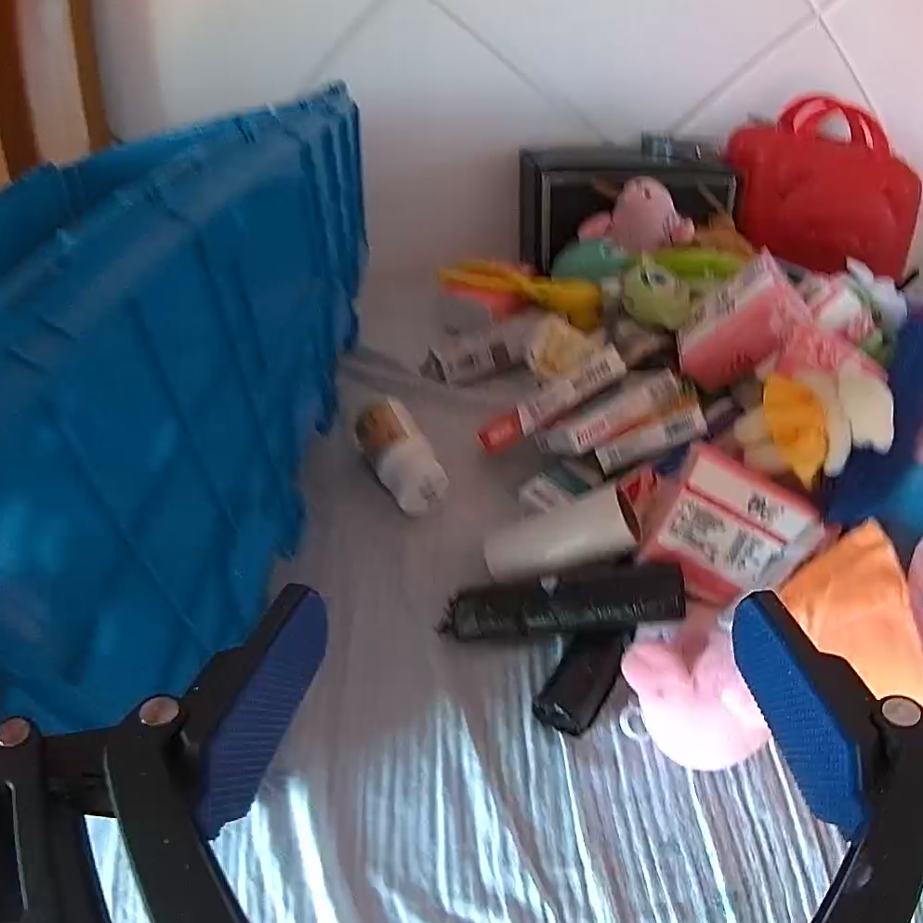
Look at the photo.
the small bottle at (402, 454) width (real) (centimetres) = 5.4
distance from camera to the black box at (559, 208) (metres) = 0.663
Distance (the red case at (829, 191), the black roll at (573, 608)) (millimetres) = 662
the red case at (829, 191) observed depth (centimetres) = 65.6
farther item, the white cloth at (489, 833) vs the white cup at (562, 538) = white cup
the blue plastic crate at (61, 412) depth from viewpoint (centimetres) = 13.1
